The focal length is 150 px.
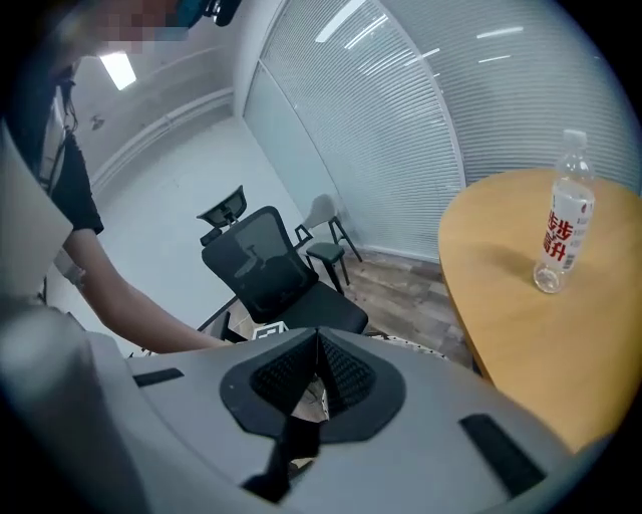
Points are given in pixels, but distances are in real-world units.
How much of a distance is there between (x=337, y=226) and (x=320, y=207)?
11.91 inches

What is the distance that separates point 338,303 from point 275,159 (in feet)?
7.537

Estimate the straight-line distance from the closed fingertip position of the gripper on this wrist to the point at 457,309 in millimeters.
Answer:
246

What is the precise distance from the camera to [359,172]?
1.174 meters

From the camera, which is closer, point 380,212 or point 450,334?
point 450,334

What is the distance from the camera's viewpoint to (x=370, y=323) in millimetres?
1014

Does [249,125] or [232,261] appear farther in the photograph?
[249,125]

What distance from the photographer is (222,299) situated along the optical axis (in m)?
2.137

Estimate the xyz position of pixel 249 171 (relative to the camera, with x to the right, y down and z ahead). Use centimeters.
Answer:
(-115.9, -133.9, 212.2)

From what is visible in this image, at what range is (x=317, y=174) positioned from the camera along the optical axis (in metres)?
1.588

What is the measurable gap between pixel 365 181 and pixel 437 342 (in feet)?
4.203

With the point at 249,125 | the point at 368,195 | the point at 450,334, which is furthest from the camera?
the point at 249,125

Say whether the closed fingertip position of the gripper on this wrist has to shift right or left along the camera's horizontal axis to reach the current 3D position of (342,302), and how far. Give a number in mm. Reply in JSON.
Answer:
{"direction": "right", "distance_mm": 108}

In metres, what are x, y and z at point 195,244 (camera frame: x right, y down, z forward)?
(-1.900, -0.154, 1.894)

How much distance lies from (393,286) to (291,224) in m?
1.947

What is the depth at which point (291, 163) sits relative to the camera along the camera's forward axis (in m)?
1.810

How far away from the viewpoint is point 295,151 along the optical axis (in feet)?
5.199

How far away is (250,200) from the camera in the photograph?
2206 millimetres

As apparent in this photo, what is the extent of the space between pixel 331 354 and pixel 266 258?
0.848 meters

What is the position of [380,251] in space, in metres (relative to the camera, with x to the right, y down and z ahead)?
(0.649, -0.035, 1.604)

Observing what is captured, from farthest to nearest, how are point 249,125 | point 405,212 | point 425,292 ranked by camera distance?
point 249,125 > point 405,212 > point 425,292

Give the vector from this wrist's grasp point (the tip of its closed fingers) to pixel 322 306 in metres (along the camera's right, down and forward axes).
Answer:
(0.011, 0.212, 0.644)

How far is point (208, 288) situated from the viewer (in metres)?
2.030

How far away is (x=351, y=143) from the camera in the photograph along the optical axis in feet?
3.380

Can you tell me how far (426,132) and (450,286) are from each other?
0.904m

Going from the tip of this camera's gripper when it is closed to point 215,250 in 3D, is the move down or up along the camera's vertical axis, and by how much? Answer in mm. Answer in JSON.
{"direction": "up", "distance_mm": 77}

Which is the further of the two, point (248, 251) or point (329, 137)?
point (329, 137)
